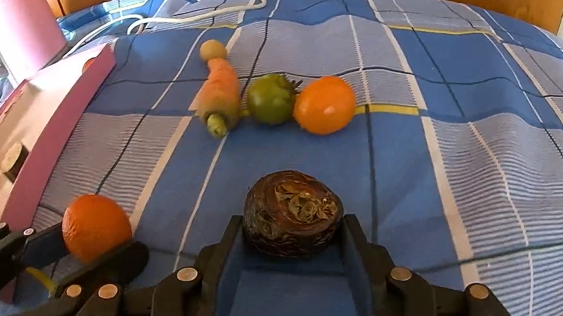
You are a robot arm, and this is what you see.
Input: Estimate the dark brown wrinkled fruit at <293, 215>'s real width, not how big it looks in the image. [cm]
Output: Probably around 4.0 cm.
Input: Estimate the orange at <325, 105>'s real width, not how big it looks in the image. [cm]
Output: Probably around 3.8 cm.
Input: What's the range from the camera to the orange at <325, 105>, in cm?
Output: The depth is 15.4 cm.
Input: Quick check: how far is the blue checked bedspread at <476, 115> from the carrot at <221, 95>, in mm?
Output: Just about 180 mm.
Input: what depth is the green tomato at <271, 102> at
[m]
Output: Estimated at 0.161 m.
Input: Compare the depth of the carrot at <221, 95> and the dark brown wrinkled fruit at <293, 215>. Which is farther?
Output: Farther: the carrot
